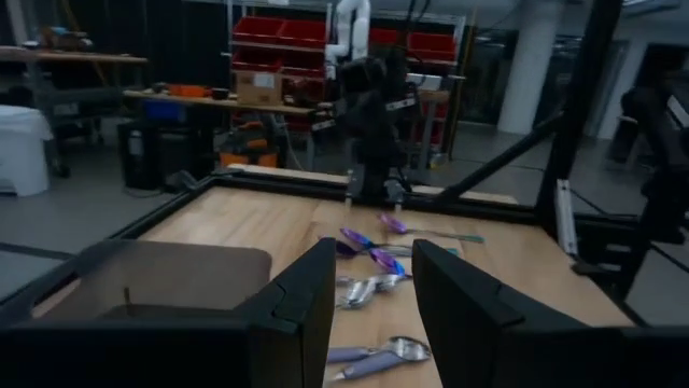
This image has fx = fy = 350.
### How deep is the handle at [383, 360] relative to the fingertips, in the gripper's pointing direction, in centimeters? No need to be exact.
About 18 cm.

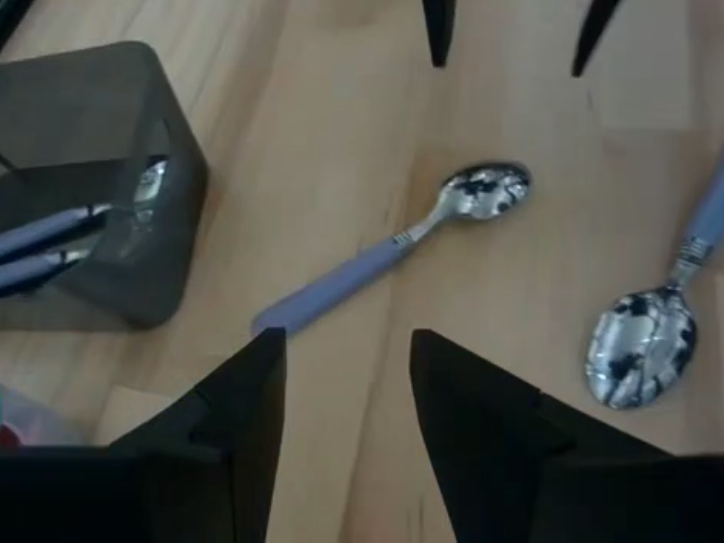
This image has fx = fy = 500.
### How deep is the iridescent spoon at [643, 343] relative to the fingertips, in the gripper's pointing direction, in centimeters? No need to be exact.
About 9 cm.

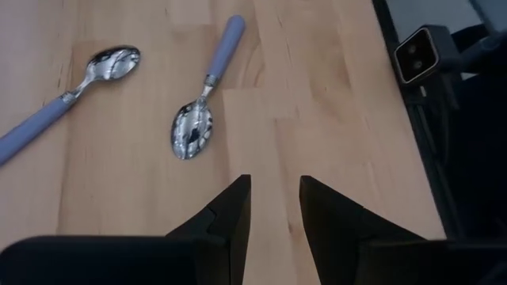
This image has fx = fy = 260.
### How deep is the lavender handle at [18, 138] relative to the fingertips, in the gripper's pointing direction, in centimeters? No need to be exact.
About 10 cm.

